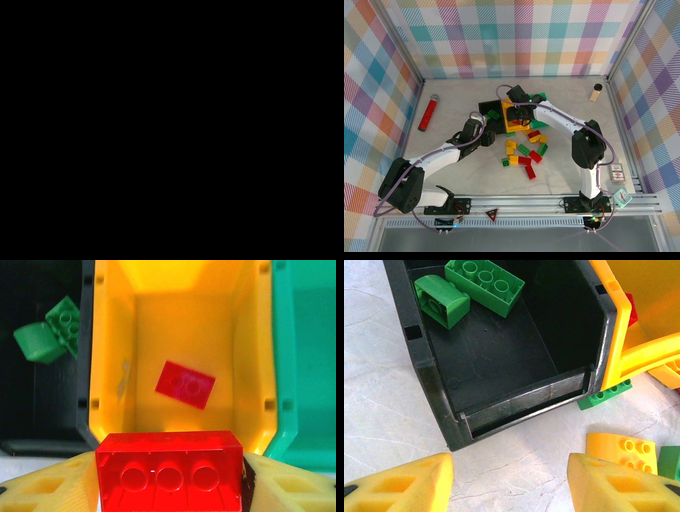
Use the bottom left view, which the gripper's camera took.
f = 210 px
the black bin at x=31, y=412 ahead of fingertips along the gripper's pointing direction ... 0.13 m
the black bin at x=31, y=412 lateral offset from jaws ... Left 0.15 m
jaw alignment to the green bin at x=304, y=365 ... Right 0.13 m, up 0.00 m
